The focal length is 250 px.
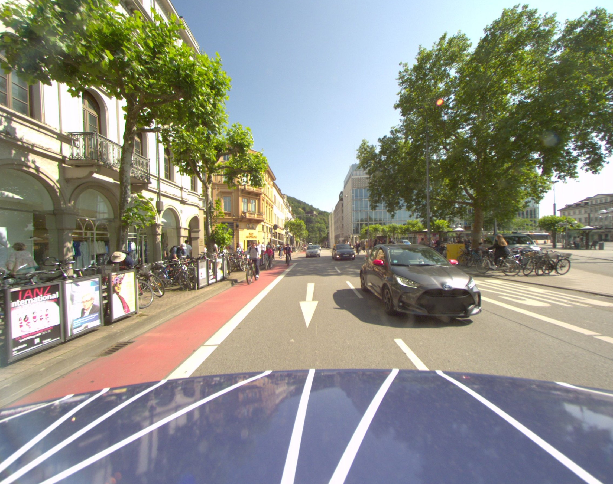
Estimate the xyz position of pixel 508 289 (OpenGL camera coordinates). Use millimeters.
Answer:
(7023, -1663, -8376)

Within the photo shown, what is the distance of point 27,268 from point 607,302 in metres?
15.8

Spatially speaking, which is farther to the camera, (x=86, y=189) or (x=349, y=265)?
(x=349, y=265)

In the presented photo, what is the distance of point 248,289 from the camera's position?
9.39 meters

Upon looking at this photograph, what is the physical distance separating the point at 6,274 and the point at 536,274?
17.5 m

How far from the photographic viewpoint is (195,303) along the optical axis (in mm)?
7128

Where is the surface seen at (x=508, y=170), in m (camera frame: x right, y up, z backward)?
(16.86, 5.94, -20.27)

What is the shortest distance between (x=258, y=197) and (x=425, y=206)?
85.0ft

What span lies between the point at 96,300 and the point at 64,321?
61 cm

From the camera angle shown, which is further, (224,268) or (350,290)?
(224,268)

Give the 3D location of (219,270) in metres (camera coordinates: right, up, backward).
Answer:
(-3.54, -1.18, -10.07)

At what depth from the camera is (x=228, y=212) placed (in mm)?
37121

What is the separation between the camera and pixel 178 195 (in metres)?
16.0

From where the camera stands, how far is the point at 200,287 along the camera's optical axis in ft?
27.4

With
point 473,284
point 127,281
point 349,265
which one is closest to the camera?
point 127,281

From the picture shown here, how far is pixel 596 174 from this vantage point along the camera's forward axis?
17.3 metres

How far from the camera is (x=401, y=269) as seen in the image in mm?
5994

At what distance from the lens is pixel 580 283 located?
898 cm

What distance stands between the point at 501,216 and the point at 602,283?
1457 cm

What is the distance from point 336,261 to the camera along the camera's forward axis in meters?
21.1

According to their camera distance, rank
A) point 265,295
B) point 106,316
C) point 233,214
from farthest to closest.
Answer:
point 233,214 > point 265,295 > point 106,316

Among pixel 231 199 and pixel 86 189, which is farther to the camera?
pixel 231 199

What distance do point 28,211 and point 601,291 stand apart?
62.8 feet
